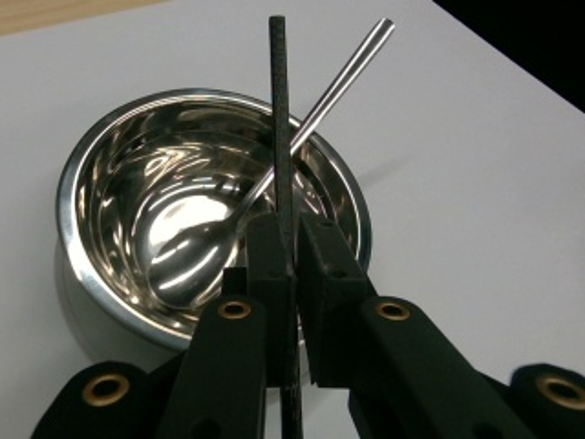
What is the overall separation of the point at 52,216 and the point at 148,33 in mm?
168

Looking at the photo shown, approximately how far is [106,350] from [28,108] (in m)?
0.155

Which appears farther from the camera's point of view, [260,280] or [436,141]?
[436,141]

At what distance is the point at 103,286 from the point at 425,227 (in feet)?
0.691

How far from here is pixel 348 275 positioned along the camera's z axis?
79 millimetres

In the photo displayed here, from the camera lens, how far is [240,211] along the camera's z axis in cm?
20.3

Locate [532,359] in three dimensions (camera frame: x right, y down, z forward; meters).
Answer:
(0.141, 0.083, 0.248)

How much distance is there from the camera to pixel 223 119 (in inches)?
8.21

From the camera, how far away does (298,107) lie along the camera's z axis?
297mm

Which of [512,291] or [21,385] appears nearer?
[21,385]

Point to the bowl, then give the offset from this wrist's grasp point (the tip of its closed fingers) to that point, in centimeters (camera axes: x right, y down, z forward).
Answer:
[64,214], offset (-8.6, -0.8, 3.0)

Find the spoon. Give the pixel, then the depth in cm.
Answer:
(353, 70), 21.2 cm

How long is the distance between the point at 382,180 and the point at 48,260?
0.707 feet

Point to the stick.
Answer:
(278, 110)

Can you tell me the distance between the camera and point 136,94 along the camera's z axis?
0.829 feet

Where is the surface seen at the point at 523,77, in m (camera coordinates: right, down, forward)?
(0.241, -0.149, 0.439)

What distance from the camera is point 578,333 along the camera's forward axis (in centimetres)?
27.1

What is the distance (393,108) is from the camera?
13.20 inches

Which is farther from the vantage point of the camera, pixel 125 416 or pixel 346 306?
pixel 346 306

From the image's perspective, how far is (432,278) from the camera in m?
0.255
